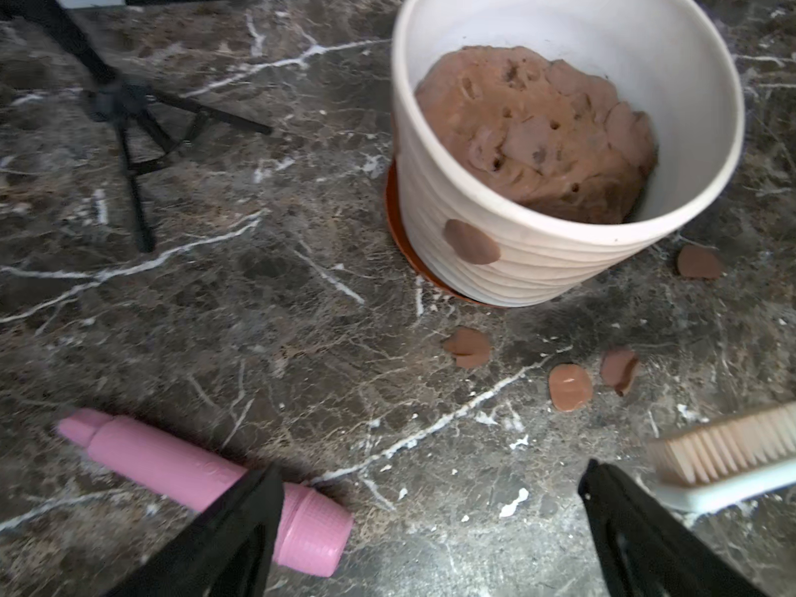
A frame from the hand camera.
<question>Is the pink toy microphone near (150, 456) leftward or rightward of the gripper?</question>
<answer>It's left for the pink toy microphone near (150, 456).</answer>
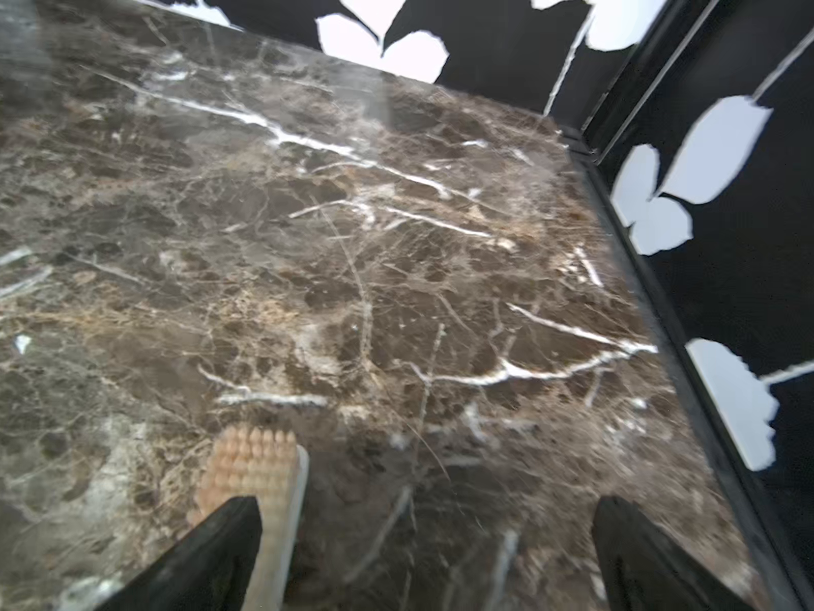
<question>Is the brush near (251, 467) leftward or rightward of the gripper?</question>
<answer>It's left for the brush near (251, 467).</answer>
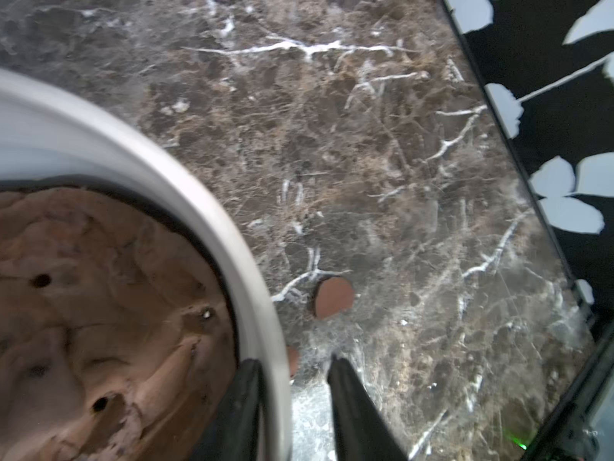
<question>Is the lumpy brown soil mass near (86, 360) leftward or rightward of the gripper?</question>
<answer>It's left for the lumpy brown soil mass near (86, 360).</answer>
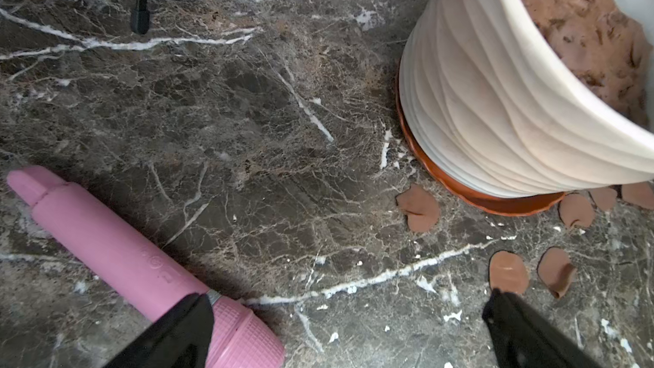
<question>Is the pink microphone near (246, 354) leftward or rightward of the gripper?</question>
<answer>It's left for the pink microphone near (246, 354).</answer>
